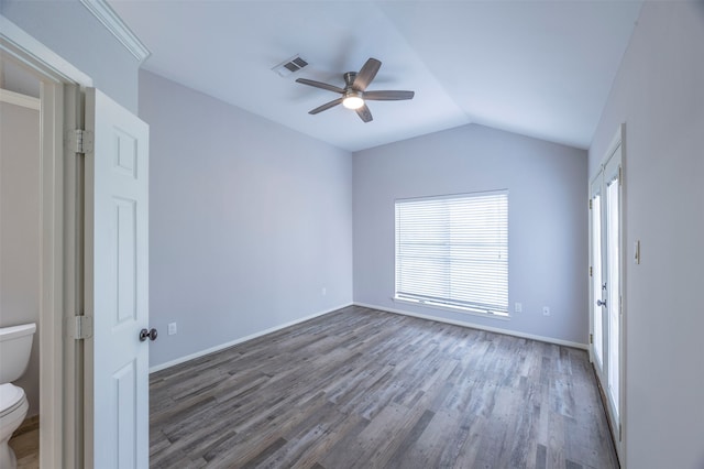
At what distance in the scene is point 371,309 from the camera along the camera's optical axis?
512cm

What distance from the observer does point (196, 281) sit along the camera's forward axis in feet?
10.2

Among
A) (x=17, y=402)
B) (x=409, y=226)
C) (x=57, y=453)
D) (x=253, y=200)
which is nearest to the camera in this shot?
(x=57, y=453)

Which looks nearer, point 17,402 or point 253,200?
point 17,402

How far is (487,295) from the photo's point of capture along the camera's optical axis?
4.02 m

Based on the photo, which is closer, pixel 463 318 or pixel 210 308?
pixel 210 308

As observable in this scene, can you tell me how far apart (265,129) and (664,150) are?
3881 mm

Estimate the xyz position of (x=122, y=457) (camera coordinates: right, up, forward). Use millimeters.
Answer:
(-1123, -1090, 1341)

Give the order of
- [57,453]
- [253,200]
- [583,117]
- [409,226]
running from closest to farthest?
[57,453], [583,117], [253,200], [409,226]

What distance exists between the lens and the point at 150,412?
7.13 feet

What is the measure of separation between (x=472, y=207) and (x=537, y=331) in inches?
74.2

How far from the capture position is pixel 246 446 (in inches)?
71.5

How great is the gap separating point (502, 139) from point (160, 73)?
13.9 ft

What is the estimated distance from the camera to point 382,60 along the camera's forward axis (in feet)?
8.32

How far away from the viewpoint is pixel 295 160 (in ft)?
14.1

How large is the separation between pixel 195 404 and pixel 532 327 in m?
3.97

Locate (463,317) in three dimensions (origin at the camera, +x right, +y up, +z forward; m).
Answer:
(1.71, -1.28, 4.21)

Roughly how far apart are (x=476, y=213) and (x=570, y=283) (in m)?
1.44

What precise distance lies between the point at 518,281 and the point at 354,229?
291cm

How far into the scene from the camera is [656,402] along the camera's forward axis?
42.9 inches

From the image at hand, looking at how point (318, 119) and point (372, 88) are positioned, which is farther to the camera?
point (318, 119)

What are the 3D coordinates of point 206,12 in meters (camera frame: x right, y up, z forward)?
(-1.07, 1.63, 2.02)

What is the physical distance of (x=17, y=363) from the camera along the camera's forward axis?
6.23 ft
